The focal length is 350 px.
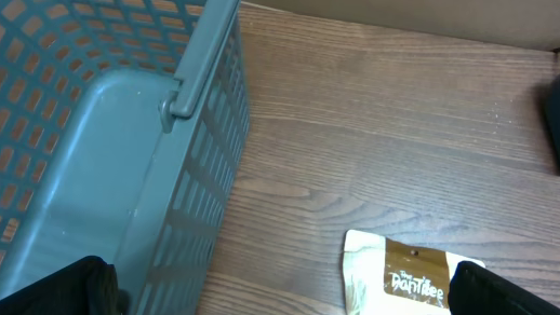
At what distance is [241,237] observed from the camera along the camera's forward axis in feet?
1.389

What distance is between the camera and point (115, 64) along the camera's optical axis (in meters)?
0.459

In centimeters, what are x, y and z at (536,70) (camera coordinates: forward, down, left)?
(45.8, -11.4, -33.7)

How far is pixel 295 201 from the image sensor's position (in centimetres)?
43.1

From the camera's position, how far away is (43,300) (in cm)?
7.1

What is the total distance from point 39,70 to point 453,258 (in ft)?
1.637

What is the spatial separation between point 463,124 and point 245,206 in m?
0.293

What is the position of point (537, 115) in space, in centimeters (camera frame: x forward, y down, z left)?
(43.9, -5.2, -32.4)

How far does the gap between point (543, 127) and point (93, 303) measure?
1.689 feet

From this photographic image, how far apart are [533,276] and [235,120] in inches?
14.40

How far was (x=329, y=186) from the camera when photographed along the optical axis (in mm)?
434

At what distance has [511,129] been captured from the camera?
17.18 inches

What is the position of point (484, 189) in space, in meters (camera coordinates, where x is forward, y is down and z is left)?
(0.417, 0.038, -0.244)

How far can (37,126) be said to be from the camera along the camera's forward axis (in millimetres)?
386

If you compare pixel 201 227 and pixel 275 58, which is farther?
pixel 275 58

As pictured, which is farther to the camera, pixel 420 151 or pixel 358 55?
pixel 358 55

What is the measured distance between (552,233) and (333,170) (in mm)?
256

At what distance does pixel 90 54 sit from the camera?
426mm

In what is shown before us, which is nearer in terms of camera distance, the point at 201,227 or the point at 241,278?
the point at 201,227

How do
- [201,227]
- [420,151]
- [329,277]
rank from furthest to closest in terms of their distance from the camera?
[420,151], [329,277], [201,227]

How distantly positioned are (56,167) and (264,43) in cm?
31.9

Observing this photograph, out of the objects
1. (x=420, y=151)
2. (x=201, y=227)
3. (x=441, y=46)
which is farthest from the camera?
(x=441, y=46)

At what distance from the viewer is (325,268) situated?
0.405 meters
